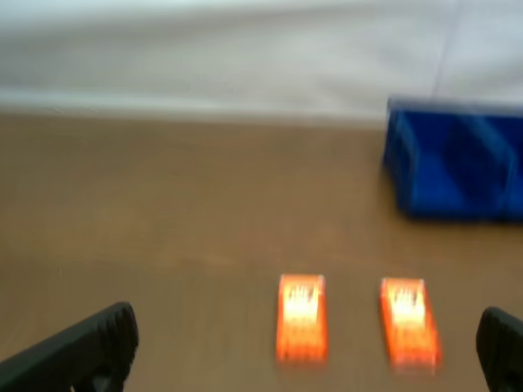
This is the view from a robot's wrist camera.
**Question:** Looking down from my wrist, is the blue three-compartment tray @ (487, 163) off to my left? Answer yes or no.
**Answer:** no

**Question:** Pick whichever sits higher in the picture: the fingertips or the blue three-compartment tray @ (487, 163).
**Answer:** The blue three-compartment tray @ (487, 163) is higher in the picture.

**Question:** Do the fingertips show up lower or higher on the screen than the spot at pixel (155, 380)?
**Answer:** In the camera image, the fingertips appear higher than the spot at pixel (155, 380).

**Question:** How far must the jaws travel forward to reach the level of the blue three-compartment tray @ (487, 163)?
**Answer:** 29.7 centimetres forward.

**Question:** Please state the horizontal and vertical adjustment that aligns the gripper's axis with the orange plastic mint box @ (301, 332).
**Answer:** The alignment correction needed for the orange plastic mint box @ (301, 332) in the gripper's own frame is 0.6 centimetres left and 12.8 centimetres down.

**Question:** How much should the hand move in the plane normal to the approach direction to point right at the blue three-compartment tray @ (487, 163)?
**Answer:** The gripper should go 18.4 centimetres right and 6.3 centimetres down.

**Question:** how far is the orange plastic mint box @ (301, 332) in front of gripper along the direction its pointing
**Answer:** Still 11.4 centimetres.

